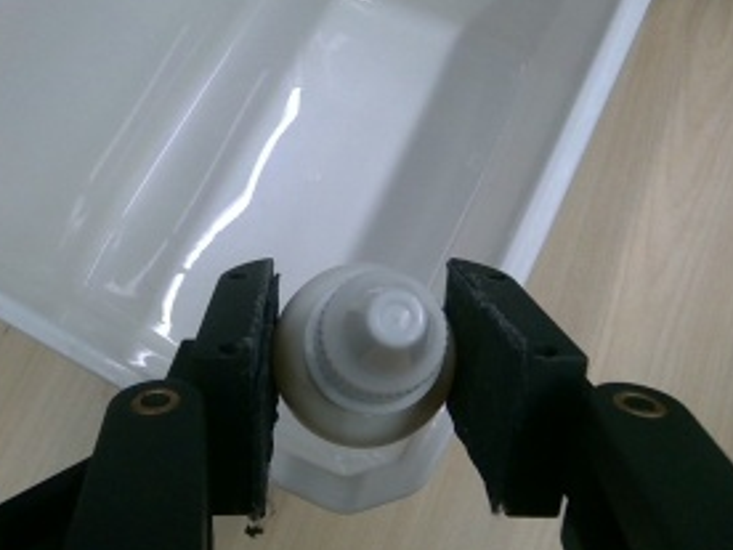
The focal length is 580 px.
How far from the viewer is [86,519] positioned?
0.163ft

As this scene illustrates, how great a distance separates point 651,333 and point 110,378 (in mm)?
239

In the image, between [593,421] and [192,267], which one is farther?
[192,267]

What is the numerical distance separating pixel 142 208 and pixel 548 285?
0.657ft

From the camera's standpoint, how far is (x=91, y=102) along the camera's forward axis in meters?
0.237

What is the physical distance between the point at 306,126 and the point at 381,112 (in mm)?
39

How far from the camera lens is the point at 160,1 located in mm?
255

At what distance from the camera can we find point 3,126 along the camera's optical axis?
7.63 inches

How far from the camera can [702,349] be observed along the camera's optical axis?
0.276 metres

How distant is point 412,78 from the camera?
11.95 inches

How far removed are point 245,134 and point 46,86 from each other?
103 mm

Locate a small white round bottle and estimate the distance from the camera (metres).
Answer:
(365, 349), 0.081 metres

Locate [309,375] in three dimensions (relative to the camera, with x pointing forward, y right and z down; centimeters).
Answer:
(8.8, -0.9, 1.5)

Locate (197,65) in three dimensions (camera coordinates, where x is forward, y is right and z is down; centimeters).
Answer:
(29.2, -8.8, -11.0)

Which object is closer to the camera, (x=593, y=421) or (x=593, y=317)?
(x=593, y=421)

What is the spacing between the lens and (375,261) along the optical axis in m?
0.279

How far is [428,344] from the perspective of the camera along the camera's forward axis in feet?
0.272

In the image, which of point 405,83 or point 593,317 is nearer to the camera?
point 593,317
